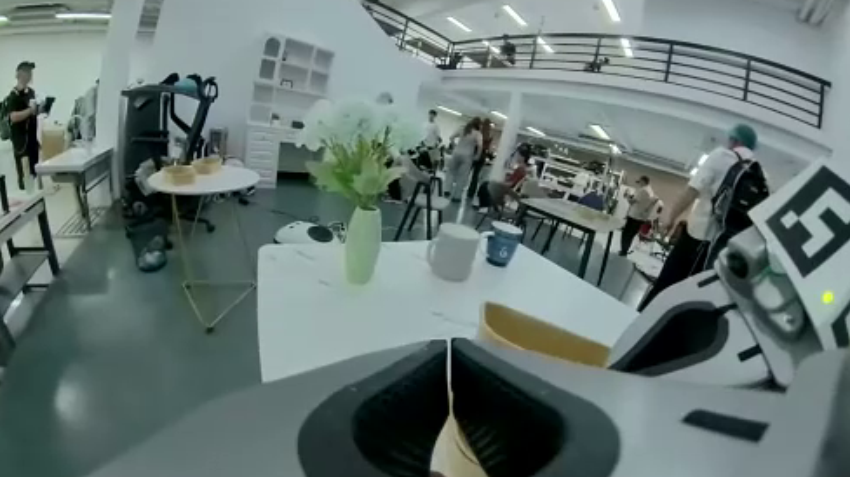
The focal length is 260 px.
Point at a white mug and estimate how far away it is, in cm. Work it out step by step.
Pixel: (453, 251)
Edges: (429, 243), (475, 259)
Size in the image = sqrt((475 - 429)^2 + (259 - 243)^2) = 49 px
Actual size: about 9.4 cm
Distance = focal length * actual size / size in the image = 260 * 9.4 / 49 = 49.9 cm
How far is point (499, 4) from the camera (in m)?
4.419
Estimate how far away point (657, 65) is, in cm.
317.7
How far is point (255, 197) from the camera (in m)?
2.478
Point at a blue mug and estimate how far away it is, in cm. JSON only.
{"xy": [504, 241], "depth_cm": 58.5}
